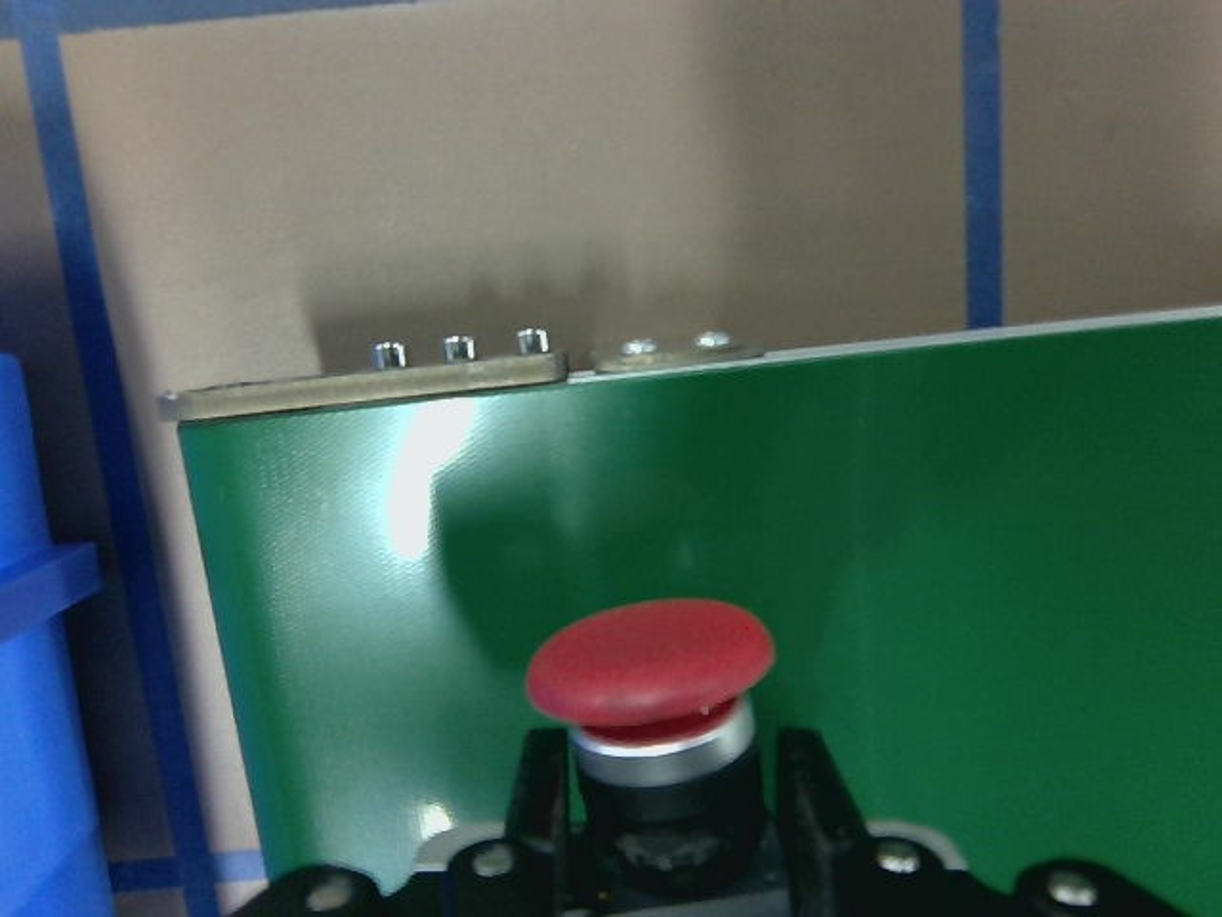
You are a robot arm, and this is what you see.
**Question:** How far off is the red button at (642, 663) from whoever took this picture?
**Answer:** Around 14.5 centimetres.

